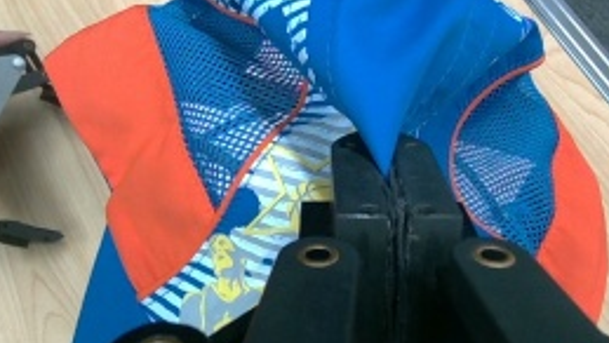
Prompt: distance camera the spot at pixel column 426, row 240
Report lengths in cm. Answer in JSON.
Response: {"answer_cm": 7.8}

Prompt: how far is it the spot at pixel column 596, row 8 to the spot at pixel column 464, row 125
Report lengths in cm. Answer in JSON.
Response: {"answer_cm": 133.9}

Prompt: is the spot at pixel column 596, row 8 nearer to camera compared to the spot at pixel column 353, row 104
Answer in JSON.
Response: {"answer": false}

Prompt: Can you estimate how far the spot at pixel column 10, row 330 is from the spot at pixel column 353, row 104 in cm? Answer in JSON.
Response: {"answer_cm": 34.5}

